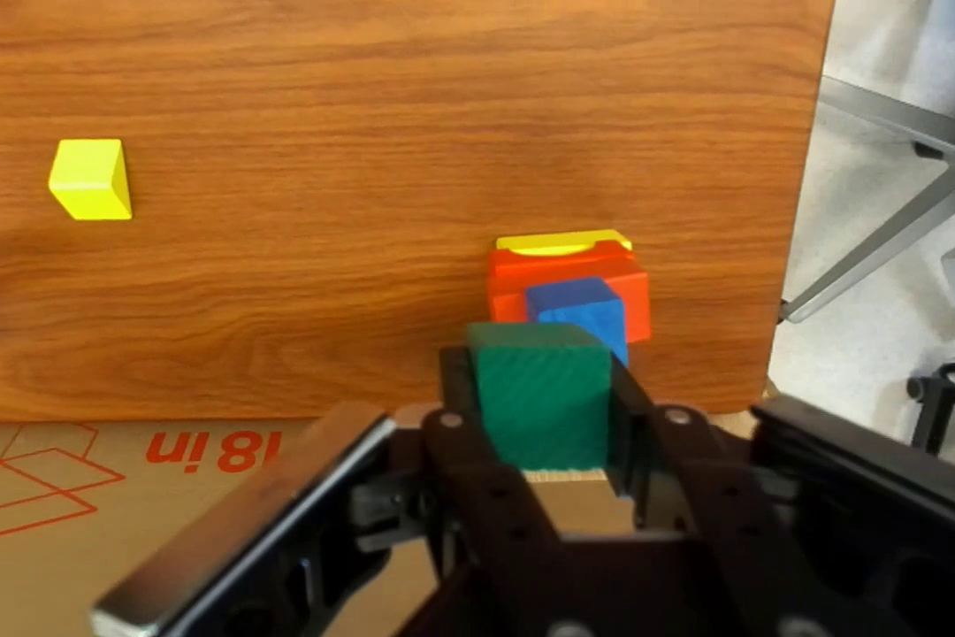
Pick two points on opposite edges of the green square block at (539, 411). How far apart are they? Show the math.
Physical span ~ 3.8 cm
Edge pixels: (539, 324), (539, 469)
Span in the image = 469 - 324 = 145 px
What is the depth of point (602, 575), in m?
0.09
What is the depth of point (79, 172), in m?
0.32
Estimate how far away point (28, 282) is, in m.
0.35
